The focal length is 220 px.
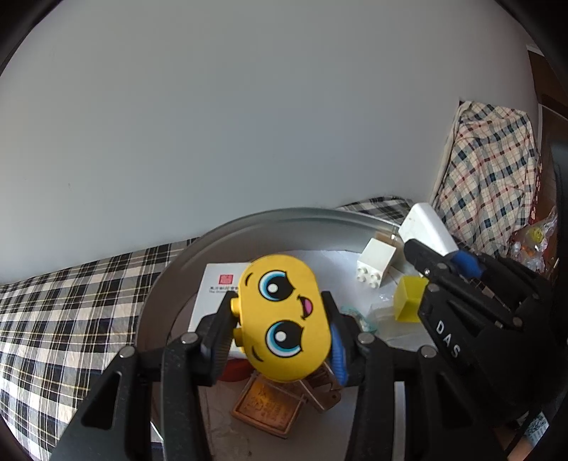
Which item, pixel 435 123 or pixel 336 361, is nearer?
pixel 336 361

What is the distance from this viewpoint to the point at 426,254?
4.77 inches

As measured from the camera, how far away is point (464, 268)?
0.361 ft

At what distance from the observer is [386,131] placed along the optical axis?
1.120 feet

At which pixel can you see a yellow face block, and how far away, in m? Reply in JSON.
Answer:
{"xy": [282, 321], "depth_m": 0.089}

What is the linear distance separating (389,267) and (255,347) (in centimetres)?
19.1

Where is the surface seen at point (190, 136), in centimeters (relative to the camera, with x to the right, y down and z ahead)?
(-11.9, -14.3, 25.2)

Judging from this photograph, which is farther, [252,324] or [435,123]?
[435,123]

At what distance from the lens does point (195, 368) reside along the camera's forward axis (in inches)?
2.56

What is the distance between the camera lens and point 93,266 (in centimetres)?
26.0

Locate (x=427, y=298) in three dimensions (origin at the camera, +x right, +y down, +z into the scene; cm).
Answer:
(7.2, 2.7, 8.5)

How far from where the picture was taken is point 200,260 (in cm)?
19.1

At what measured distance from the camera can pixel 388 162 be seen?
0.383 metres

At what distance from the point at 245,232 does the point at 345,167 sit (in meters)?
0.240

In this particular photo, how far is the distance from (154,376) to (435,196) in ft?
2.208

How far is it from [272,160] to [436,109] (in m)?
0.435

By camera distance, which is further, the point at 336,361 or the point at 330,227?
the point at 330,227

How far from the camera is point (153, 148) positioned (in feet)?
0.792
